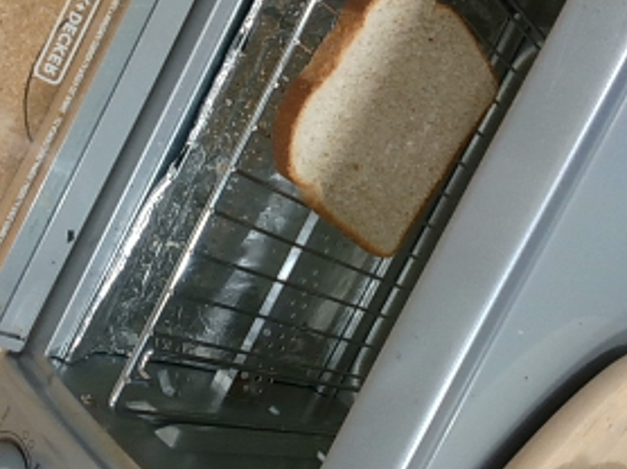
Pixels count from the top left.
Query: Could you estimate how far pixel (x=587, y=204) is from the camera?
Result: 21.6 centimeters
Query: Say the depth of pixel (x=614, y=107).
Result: 20.7 centimeters
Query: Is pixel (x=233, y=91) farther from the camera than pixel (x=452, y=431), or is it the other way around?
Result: pixel (x=233, y=91)
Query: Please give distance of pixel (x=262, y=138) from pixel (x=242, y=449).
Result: 13.9 centimeters
